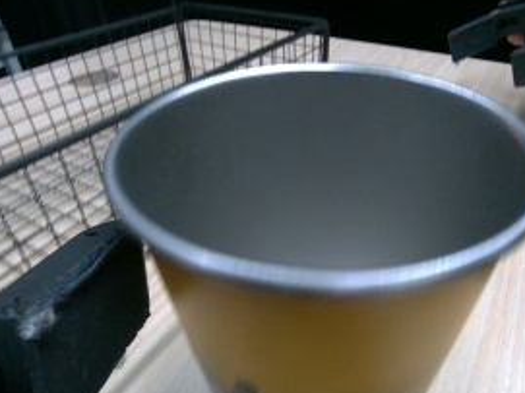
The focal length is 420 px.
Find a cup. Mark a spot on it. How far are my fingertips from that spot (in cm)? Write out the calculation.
Where the fingertips would meet: pixel (340, 233), depth ≈ 11.4 cm
Cup: pixel (320, 177), depth ≈ 13.1 cm
Forward = object depth − fingertip depth = 13.1 − 11.4 = 1.7 cm
Right of the fingertips ≈ -0.5 cm
Down from the fingertips ≈ -1.6 cm
Straight-line distance = √(forward² + right² + down²) = √(1.7² + (-0.5)² + (-1.6)²) = 2.4 cm
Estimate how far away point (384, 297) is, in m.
0.06
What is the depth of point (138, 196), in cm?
7.5
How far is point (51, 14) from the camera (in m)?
2.21
